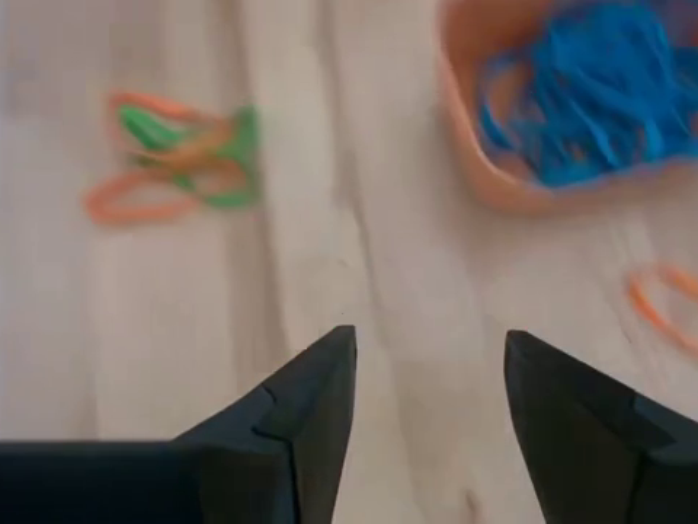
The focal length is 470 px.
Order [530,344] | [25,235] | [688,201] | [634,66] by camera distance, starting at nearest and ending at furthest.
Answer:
1. [530,344]
2. [634,66]
3. [688,201]
4. [25,235]

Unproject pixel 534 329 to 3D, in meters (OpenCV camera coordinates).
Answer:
(0.090, 0.033, 0.221)

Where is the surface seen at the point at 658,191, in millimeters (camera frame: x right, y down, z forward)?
(159, -36, 228)

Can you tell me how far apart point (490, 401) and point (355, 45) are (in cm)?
20.0

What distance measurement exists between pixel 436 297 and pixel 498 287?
0.03 metres

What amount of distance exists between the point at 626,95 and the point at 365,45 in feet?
0.45

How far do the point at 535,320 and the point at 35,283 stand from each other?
0.818ft

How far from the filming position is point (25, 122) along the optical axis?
26.9 cm

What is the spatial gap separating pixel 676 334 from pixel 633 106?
110 mm

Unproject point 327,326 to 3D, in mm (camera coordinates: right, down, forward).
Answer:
(-10, 31, 231)

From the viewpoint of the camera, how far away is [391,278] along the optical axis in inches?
9.16

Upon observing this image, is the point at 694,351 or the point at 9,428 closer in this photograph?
the point at 694,351

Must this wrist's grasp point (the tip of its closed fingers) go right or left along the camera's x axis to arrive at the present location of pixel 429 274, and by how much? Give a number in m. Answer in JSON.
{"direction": "right", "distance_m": 0.020}

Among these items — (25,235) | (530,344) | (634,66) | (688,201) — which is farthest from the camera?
(25,235)

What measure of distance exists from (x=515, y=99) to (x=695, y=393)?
0.17 m

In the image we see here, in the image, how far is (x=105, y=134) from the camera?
10.37 inches

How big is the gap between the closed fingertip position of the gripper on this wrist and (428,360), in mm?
120

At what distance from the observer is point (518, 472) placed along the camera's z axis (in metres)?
0.21

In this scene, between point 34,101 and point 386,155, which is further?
point 34,101

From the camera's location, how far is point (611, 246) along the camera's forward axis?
225 millimetres

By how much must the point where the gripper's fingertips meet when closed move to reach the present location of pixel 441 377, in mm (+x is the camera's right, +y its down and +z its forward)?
(24, 36, 113)

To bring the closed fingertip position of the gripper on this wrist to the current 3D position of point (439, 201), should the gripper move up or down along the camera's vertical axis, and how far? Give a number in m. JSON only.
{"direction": "up", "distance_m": 0.050}

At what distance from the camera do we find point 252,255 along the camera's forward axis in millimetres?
242

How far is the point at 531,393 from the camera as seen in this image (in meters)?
0.09

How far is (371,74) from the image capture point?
0.26 metres

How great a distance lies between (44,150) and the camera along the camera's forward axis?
10.42 inches
